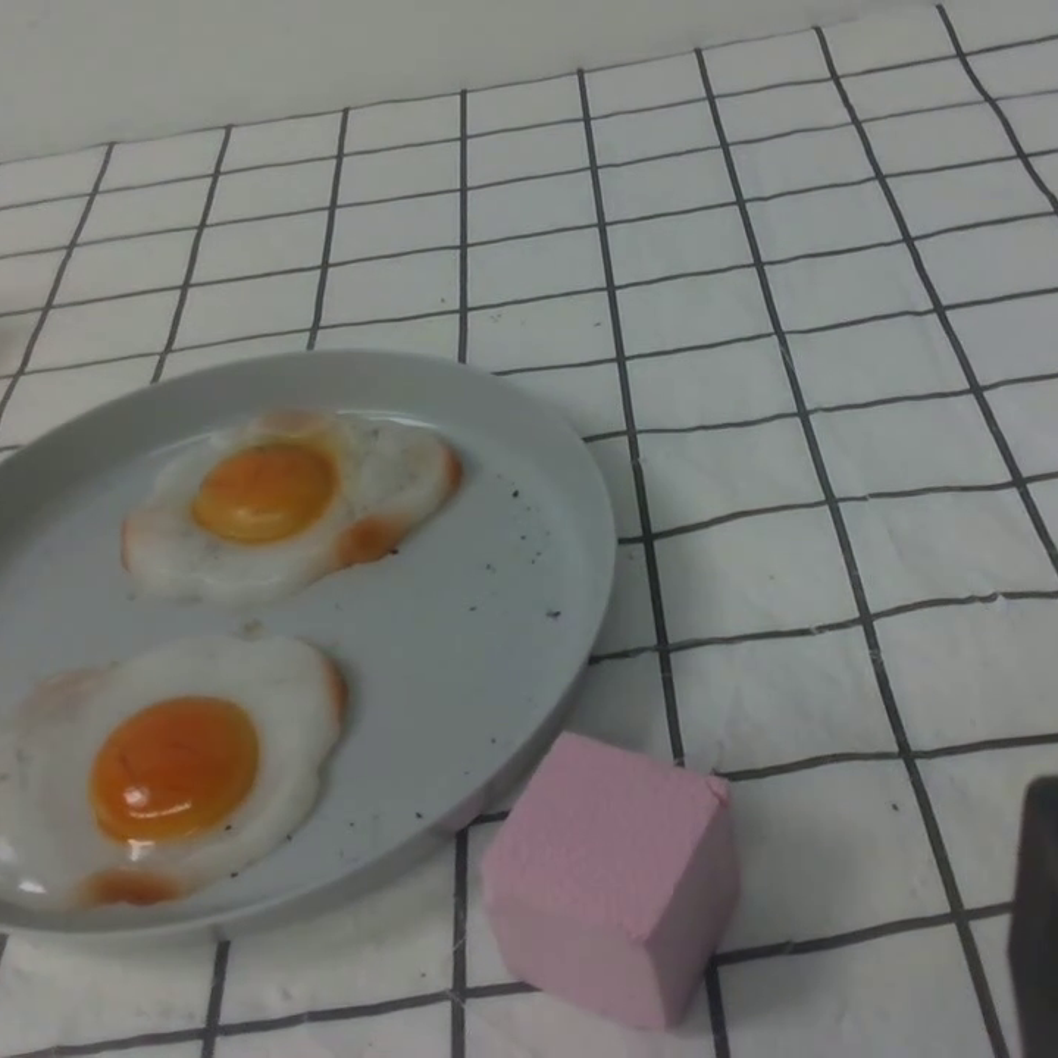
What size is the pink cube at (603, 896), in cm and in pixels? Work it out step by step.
Real size: about 4.8 cm
Edge pixels: (558, 996), (664, 763)
Size in pixels = sqrt((664 - 558)^2 + (996 - 763)^2) = 256 px
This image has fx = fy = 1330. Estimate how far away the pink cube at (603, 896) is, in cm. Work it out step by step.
Depth = focal length * real size / size in pixels = 1330 * 4.8 / 256 = 24.9 cm
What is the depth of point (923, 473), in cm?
34.3
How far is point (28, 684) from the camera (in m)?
0.328
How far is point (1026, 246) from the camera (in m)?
0.411
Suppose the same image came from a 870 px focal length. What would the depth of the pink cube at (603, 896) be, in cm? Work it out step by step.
Depth = focal length * real size / size in pixels = 870 * 4.8 / 256 = 16.3 cm
